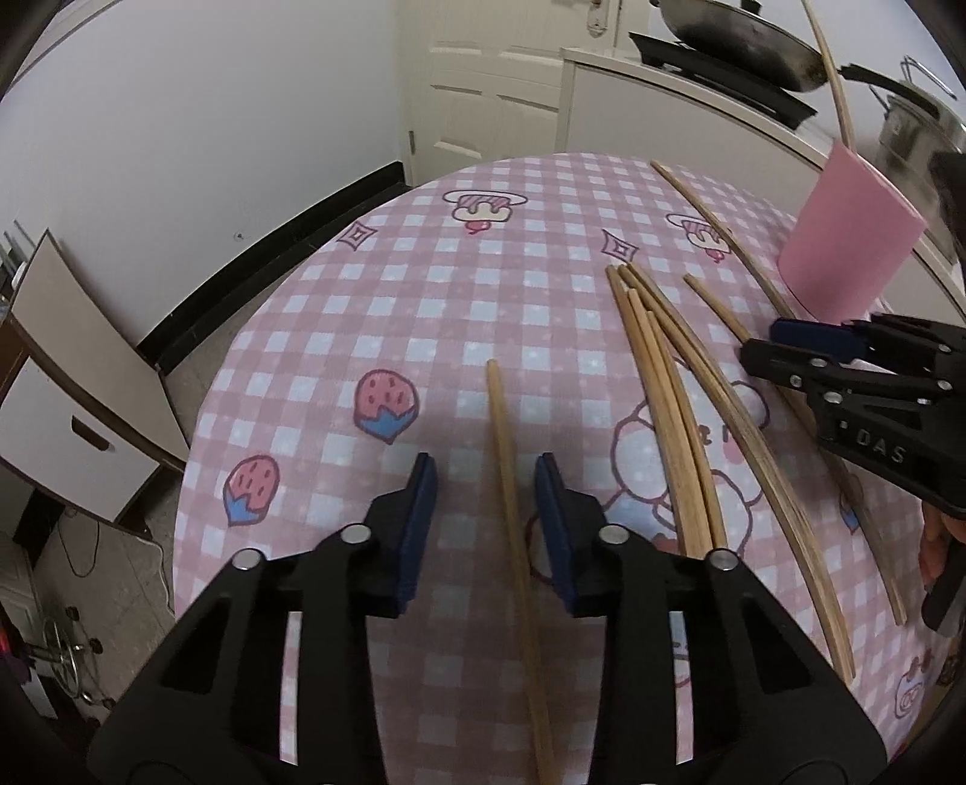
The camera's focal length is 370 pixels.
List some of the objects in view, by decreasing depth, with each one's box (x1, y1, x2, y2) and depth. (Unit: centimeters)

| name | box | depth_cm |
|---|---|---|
| white cabinet | [556, 49, 966, 324] | 39.1 |
| wooden chopstick | [651, 161, 797, 319] | 17.7 |
| wooden chopstick | [607, 267, 711, 558] | 11.5 |
| wooden chopstick | [648, 312, 728, 548] | 10.9 |

